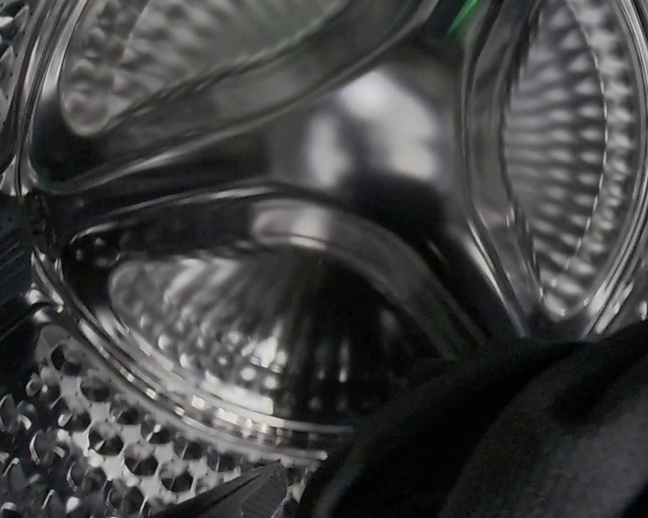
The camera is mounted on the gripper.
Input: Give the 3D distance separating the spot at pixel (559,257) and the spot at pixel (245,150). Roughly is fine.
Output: Around 23 cm
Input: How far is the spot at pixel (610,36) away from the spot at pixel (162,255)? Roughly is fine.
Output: Around 35 cm
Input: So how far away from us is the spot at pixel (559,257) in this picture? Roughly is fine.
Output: Around 21 cm
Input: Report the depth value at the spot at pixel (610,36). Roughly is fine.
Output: Around 16 cm
